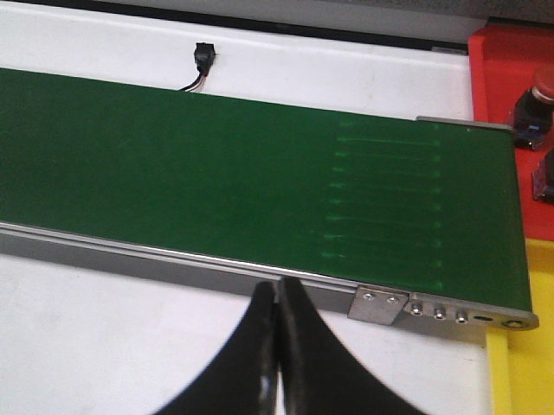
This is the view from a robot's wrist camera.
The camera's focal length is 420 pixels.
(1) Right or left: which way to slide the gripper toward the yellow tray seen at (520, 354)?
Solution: right
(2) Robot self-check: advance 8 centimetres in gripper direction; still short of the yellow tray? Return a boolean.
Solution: true
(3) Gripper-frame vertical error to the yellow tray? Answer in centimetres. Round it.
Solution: 15 down
